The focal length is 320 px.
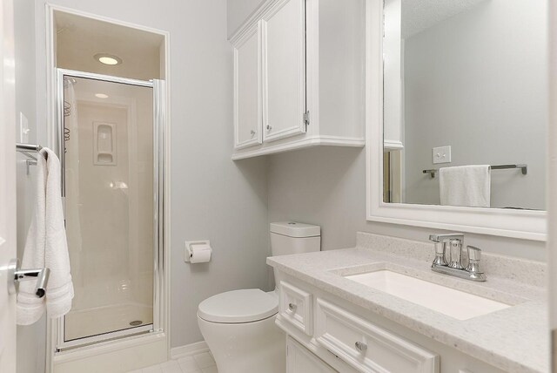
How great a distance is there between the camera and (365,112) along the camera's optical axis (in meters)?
1.55

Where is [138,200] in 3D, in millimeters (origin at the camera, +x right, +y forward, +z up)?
(-958, 2191, -93)

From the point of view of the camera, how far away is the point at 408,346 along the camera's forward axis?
2.47 ft

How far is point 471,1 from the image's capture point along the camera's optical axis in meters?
1.17

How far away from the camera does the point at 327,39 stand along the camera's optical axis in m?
1.47

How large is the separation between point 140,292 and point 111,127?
3.75 ft

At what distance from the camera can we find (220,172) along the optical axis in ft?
7.59

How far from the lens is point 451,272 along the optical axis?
3.58 feet

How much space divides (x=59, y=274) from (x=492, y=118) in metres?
1.49

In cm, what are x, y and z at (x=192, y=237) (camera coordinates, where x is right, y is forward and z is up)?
(-59, 220, -35)

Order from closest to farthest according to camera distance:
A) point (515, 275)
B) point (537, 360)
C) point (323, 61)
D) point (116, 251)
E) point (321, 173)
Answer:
point (537, 360), point (515, 275), point (323, 61), point (321, 173), point (116, 251)

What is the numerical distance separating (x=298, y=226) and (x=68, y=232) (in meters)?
1.44

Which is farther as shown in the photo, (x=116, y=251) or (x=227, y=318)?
(x=116, y=251)

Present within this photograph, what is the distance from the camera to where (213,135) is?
7.50 feet

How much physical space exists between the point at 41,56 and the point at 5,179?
1.58 m

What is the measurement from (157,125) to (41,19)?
0.81 m

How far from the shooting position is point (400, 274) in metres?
1.23

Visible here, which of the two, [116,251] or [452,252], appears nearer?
[452,252]

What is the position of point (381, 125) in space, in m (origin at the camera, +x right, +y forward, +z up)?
(0.48, 1.49, 0.29)

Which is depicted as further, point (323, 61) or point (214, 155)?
point (214, 155)

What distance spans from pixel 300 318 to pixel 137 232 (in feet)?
4.92

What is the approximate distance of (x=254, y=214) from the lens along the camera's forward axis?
8.04ft

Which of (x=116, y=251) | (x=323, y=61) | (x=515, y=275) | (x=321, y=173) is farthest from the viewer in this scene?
(x=116, y=251)
